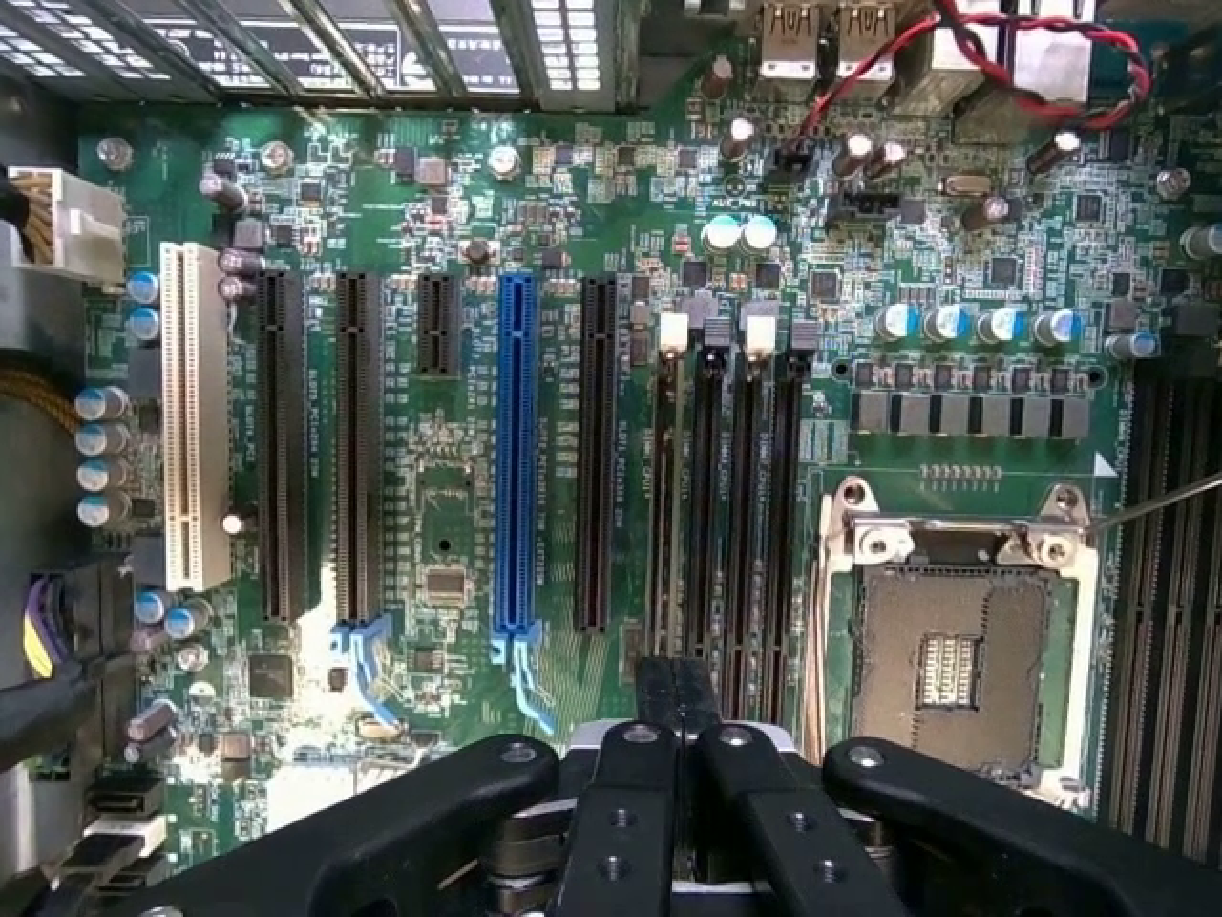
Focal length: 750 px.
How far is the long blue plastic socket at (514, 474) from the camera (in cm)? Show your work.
True size ≈ 10.9 cm
Edge pixels: (506, 276), (524, 713)
Apparent size = √((524 − 506)² + (713 − 276)²) = 437 px
Distance = focal length × true size / apparent size = 750 × 10.9 / 437 = 18.7 cm
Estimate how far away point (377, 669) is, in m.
0.201
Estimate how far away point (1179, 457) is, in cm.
19.2
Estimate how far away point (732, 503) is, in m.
0.194
